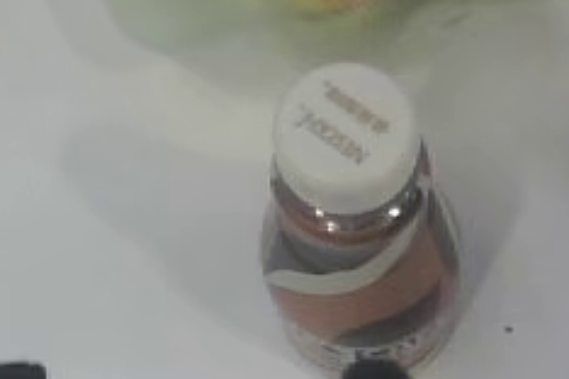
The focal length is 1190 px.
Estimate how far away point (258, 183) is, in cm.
43.3
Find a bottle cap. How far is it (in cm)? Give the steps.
Location: (346, 134)
Endpoints: (347, 64), (347, 215)
Apparent size = 215 - 64 = 151 px
Real size ≈ 3.3 cm
Depth = focal length × real size / apparent size = 1190 × 3.3 / 151 = 26.0 cm
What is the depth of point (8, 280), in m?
0.44
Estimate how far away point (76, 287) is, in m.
0.43
